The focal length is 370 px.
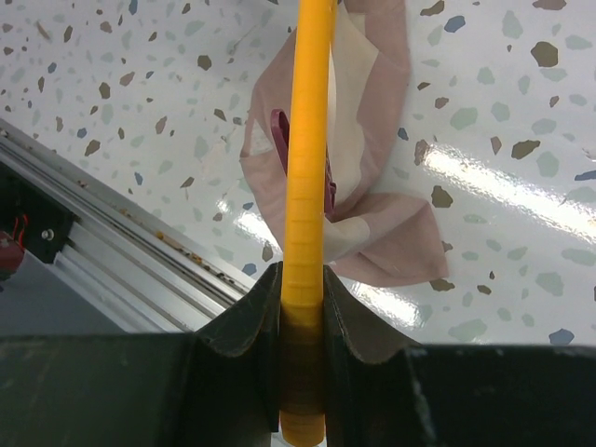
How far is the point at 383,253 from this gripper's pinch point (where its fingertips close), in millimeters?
164

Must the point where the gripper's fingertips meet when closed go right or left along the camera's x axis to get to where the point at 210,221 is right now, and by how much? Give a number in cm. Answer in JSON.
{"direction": "left", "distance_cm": 9.3}

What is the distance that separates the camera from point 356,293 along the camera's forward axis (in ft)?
1.035

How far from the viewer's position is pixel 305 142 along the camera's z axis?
0.337 feet

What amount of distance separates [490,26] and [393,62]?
0.250 ft

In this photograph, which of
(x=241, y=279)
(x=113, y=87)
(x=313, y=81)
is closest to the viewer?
(x=313, y=81)

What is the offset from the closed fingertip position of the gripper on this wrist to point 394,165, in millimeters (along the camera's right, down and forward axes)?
(76, -71, 156)

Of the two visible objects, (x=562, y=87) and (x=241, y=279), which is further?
(x=241, y=279)

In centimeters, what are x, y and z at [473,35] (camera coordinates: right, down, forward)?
(13.2, -15.2, 28.5)

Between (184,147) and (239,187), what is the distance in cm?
7.9

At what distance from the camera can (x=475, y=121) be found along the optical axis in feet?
0.933

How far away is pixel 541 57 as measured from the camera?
269mm

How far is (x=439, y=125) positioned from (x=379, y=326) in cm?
25.1

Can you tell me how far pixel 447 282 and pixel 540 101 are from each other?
15.3cm

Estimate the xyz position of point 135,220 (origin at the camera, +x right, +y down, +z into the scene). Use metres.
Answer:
(-0.187, -0.010, 0.400)

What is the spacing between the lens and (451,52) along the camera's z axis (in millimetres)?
291

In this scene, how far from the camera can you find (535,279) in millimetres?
269

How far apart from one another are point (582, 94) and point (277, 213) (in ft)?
0.816

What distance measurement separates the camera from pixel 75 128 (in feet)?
1.418

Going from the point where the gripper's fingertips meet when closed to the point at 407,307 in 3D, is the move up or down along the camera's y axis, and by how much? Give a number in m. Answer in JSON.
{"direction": "down", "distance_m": 0.047}

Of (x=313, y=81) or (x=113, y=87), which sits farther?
(x=113, y=87)

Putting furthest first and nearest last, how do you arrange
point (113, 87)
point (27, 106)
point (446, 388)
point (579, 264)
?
point (27, 106), point (113, 87), point (579, 264), point (446, 388)

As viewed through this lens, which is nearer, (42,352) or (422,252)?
(42,352)

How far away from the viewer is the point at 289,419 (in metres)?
0.098

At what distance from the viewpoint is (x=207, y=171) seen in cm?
36.8

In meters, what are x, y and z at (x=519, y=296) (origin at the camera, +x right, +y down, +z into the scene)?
(0.161, 0.051, 0.273)

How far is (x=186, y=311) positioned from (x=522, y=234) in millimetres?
312
